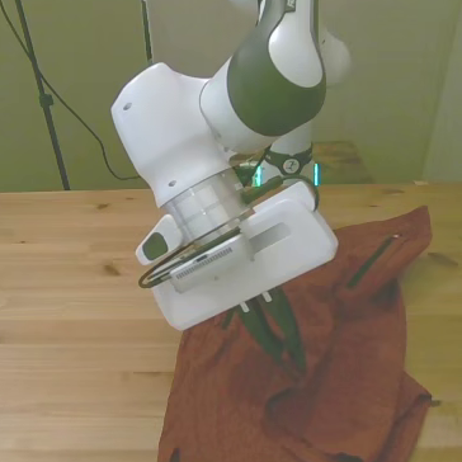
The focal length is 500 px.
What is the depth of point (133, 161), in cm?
50.4
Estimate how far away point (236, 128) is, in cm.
49.8
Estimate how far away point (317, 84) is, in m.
0.46
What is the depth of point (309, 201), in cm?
47.8
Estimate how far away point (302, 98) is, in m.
0.46
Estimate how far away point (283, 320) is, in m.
0.51
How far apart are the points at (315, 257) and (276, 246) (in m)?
0.04
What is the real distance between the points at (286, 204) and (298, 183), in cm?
2.5
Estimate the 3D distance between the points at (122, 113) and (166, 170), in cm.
7.1
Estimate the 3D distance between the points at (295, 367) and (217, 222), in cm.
17.2
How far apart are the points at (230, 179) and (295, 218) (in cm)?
7.5
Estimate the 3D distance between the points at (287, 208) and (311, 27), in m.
0.18
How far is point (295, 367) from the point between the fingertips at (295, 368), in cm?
1.3
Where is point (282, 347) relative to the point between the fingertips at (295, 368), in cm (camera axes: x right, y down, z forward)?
-1.5, -2.6, -1.2
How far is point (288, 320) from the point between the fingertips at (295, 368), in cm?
5.3
